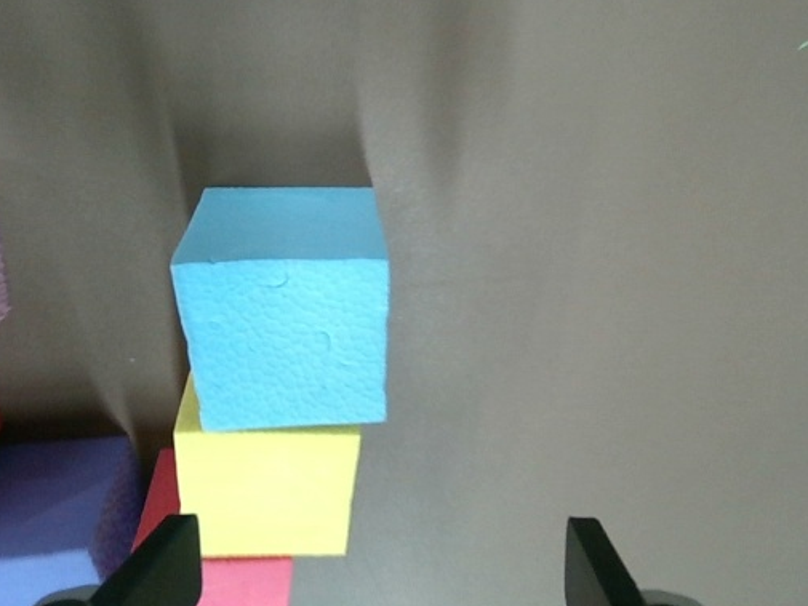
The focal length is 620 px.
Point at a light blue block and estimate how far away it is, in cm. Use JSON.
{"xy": [280, 269], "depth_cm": 16.7}
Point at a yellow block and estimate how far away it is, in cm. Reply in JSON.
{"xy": [269, 493], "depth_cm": 21.6}
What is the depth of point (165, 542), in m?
0.133
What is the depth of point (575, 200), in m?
0.239
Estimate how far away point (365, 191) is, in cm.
22.2
